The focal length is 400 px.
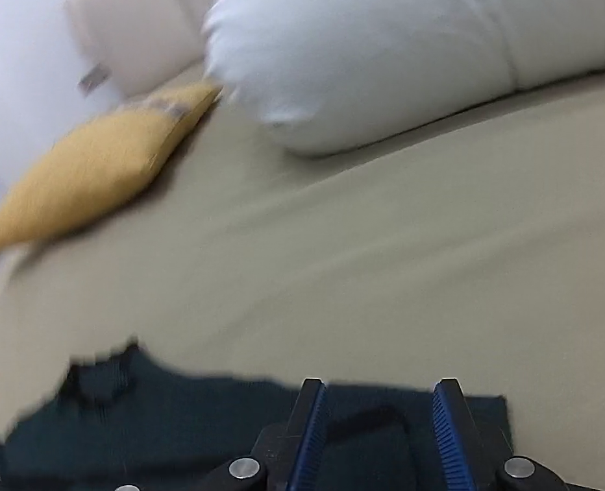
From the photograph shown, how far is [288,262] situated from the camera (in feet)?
0.812

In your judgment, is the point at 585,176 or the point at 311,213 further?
the point at 311,213

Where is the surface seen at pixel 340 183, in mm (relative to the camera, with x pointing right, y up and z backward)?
(26, 44, -285)

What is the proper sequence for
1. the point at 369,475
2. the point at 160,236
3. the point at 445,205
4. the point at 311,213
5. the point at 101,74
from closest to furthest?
the point at 369,475
the point at 445,205
the point at 311,213
the point at 160,236
the point at 101,74

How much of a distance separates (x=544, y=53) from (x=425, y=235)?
0.169m

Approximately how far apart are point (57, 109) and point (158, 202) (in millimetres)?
1685

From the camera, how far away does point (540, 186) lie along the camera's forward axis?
0.198 meters

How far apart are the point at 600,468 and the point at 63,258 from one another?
0.578 m

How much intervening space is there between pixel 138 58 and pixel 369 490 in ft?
5.277

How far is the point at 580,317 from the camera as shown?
0.449 feet

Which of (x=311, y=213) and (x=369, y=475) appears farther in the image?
(x=311, y=213)

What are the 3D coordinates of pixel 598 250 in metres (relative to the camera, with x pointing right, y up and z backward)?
(0.138, 0.001, -0.153)

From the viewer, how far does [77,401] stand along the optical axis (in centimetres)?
24.1

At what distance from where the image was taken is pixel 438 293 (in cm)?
18.0

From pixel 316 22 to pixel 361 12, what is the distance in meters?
0.027

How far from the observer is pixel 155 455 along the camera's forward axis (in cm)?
18.1

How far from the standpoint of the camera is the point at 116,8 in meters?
1.239

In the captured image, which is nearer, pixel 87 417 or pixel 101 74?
pixel 87 417

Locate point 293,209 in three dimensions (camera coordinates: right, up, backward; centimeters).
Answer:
(-0.7, 2.6, -29.0)

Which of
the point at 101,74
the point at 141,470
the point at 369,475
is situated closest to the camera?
the point at 369,475

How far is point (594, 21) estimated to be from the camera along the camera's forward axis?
20.3 cm

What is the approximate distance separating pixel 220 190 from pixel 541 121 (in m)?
0.288

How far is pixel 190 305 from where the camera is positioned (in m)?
0.264
